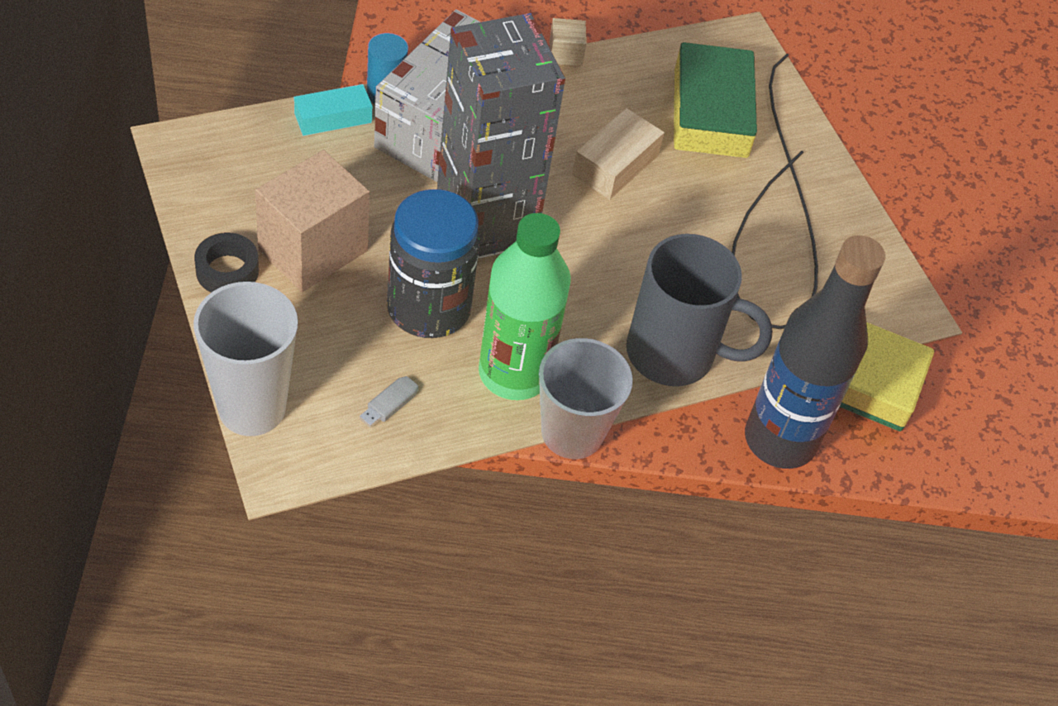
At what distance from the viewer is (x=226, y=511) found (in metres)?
1.95

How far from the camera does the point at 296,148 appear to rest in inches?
52.87

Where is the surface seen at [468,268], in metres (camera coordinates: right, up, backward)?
(-0.046, 0.065, -1.180)

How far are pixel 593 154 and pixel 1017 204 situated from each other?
393mm

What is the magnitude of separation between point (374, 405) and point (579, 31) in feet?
1.45

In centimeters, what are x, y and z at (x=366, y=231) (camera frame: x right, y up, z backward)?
(-13.3, 10.0, -126.1)

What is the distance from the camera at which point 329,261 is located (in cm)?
125.1

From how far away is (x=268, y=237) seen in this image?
1.24 meters

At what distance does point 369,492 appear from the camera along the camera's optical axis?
6.514 ft

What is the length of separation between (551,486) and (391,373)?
0.83 meters

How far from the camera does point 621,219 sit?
133.5cm

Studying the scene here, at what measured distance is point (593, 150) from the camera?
1.34m

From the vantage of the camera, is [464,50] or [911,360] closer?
[464,50]

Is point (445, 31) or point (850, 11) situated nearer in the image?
point (445, 31)

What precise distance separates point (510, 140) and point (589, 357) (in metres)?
0.18

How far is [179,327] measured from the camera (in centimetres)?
210.3

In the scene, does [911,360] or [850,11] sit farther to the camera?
[850,11]

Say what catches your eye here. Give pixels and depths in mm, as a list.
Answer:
- mug [682, 329]: 1176 mm
